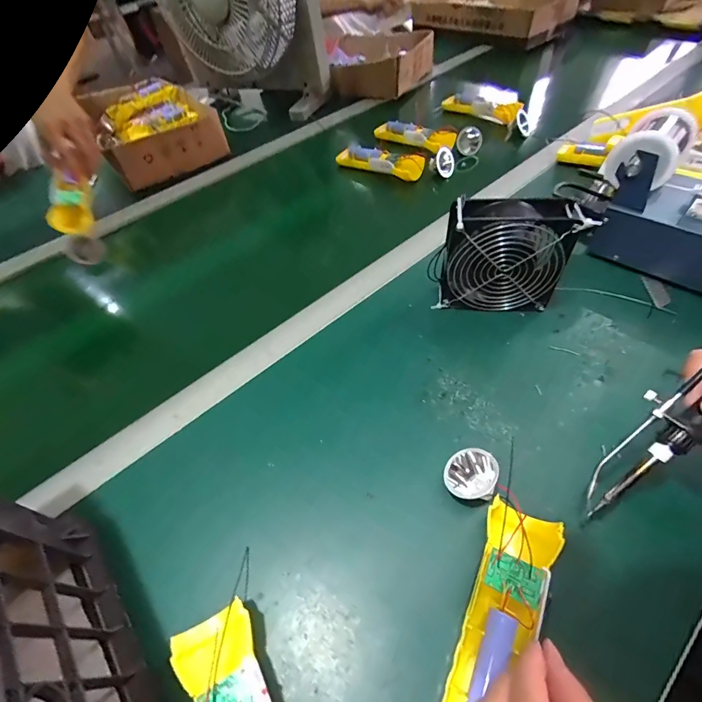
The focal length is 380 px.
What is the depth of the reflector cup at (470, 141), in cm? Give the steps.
Endpoints: (469, 126), (469, 157)
Actual span ≈ 5.7 cm
Span in pixels = 157 - 126 = 31 px
Depth = focal length × actual span / span in pixels = 380 × 5.7 / 31 = 69.9 cm
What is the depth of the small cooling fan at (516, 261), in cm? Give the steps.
Endpoints: (447, 221), (603, 222)
Actual span ≈ 17.2 cm
Span in pixels = √((603 - 447)² + (222 - 221)²) = 156 px
Depth = focal length × actual span / span in pixels = 380 × 17.2 / 156 = 41.9 cm
